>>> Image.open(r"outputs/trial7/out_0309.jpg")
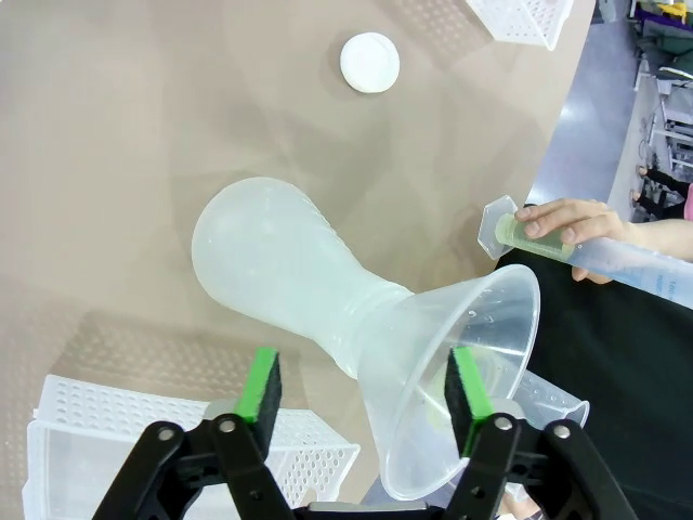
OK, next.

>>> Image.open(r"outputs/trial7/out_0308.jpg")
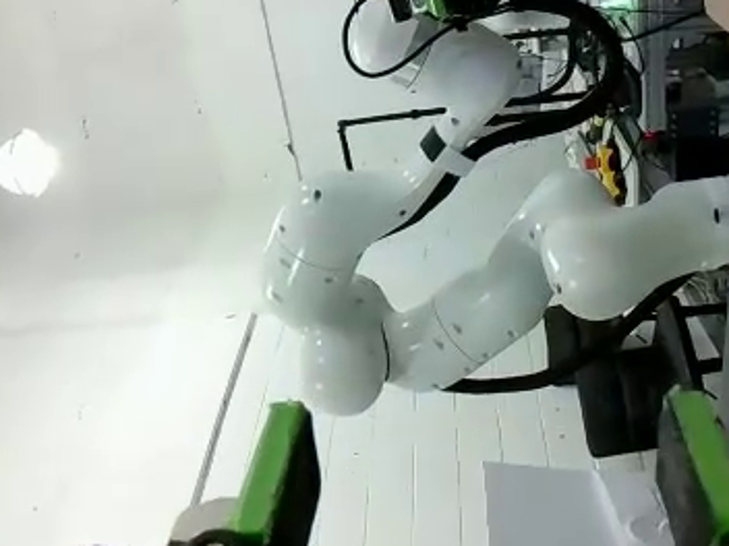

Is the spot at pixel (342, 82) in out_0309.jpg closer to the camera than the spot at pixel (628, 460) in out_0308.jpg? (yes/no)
yes

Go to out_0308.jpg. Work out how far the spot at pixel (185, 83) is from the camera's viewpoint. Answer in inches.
around 155.3 inches

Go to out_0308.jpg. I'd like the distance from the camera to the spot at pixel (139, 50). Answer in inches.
around 150.6 inches

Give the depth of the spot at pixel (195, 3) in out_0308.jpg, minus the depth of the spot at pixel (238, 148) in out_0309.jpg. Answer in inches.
134.4 inches

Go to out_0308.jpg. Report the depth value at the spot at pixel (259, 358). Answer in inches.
around 127.2 inches

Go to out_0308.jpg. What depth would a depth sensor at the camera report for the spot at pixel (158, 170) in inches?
around 167.4 inches

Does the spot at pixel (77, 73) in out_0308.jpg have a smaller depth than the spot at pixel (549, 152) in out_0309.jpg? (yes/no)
no

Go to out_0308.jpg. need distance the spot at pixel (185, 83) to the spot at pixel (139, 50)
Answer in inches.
around 12.4 inches

